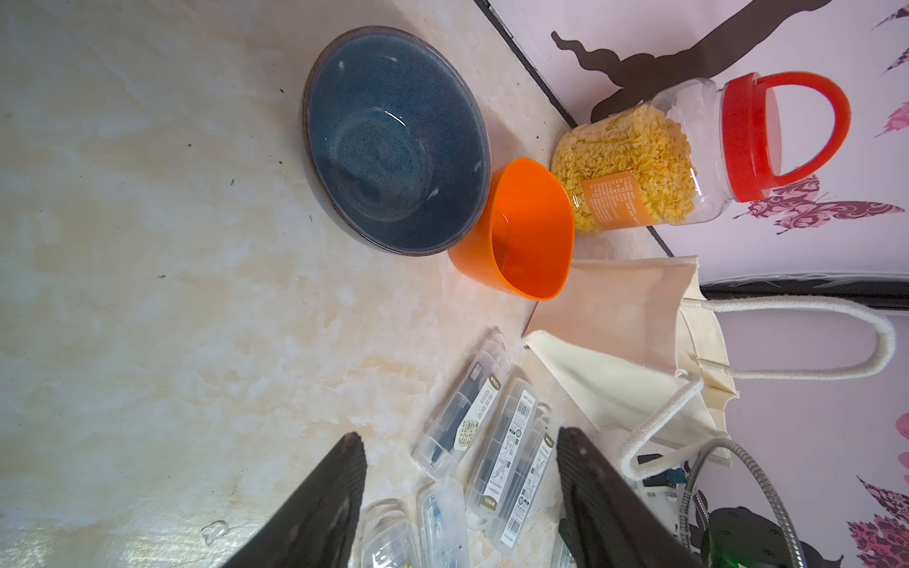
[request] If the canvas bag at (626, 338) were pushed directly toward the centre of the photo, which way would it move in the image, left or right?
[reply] left
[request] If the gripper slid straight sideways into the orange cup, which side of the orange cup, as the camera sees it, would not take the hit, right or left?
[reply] right
